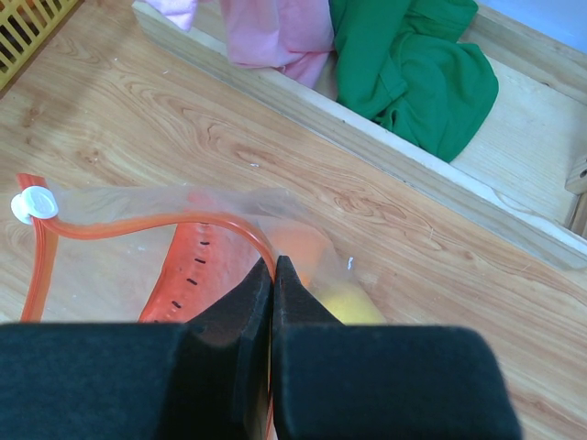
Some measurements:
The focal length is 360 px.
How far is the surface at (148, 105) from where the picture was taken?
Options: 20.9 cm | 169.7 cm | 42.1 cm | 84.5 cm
42.1 cm
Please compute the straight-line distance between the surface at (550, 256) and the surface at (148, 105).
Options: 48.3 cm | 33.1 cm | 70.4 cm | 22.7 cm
48.3 cm
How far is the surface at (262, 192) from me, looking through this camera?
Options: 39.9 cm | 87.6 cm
39.9 cm
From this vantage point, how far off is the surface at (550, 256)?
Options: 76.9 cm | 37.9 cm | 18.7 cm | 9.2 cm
37.9 cm
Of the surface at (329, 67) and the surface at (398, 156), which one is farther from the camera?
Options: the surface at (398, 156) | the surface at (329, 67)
the surface at (329, 67)
